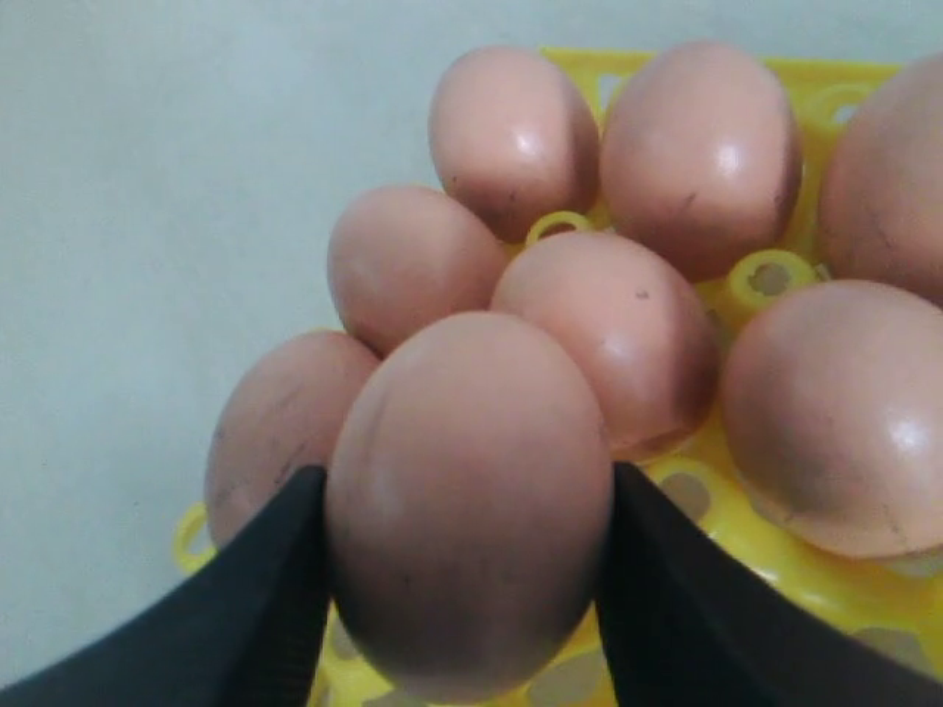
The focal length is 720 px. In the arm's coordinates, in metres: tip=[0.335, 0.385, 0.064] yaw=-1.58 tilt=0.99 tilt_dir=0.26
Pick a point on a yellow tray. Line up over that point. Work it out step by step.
Yellow tray: pixel (766, 274)
Where the gripper would land: (465, 515)
Offset right in the image: about 0.057 m
Offset up in the image: about 0.051 m
Image right, in the arm's axes = (cos(yaw), sin(yaw)) = (cos(-1.58), sin(-1.58)) = (-0.009, -1.000)
Image up, in the arm's axes = (-sin(yaw), cos(yaw)) = (1.000, -0.009)
Move = offset right * image right + offset up * image up = 0.057 * (-0.009, -1.000) + 0.051 * (1.000, -0.009) = (0.050, -0.057) m
Goal = tip + move = (0.335, 0.385) + (0.050, -0.057) = (0.385, 0.328) m
Length of the move = sqrt(0.050^2 + (-0.057)^2) = 0.076 m
Lined up already (within 0.02 m)? 0.076 >= 0.02, so no
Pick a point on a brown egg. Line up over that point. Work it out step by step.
Brown egg: pixel (469, 508)
Where the gripper would land: (465, 515)
Offset right in the image: about 0.011 m
Offset up in the image: about -0.008 m
Image right, in the arm's axes = (cos(yaw), sin(yaw)) = (cos(-1.58), sin(-1.58)) = (-0.009, -1.000)
Image up, in the arm's axes = (-sin(yaw), cos(yaw)) = (1.000, -0.009)
Move = offset right * image right + offset up * image up = 0.011 * (-0.009, -1.000) + (-0.008) * (1.000, -0.009) = (-0.008, -0.011) m
Goal = tip + move = (0.335, 0.385) + (-0.008, -0.011) = (0.327, 0.374) m
Length of the move = sqrt((-0.008)^2 + (-0.011)^2) = 0.014 m
Lined up already (within 0.02 m)? 0.014 < 0.02, so yes
